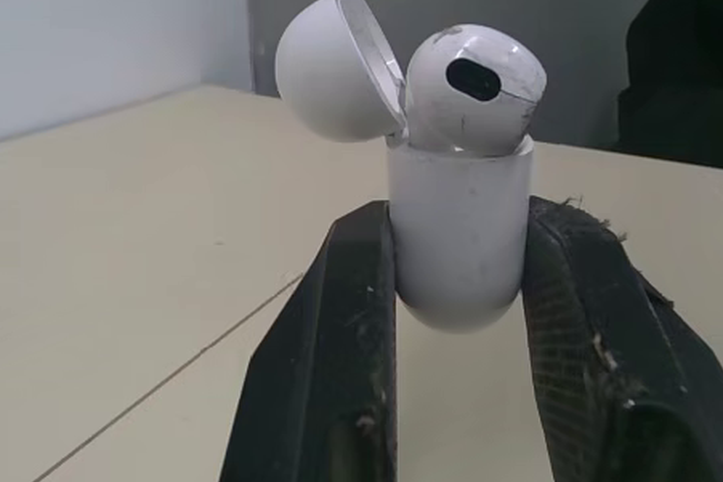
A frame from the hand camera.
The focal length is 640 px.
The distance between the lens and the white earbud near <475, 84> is seven centimetres.
